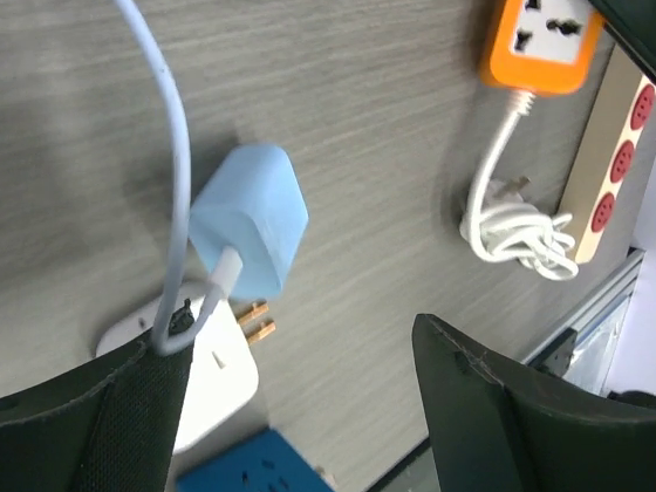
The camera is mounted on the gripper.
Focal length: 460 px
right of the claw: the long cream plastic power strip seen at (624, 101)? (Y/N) Y
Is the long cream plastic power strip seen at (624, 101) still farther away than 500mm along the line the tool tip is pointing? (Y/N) N
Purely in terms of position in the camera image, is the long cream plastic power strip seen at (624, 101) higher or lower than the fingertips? higher
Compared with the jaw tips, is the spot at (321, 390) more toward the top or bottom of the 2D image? bottom
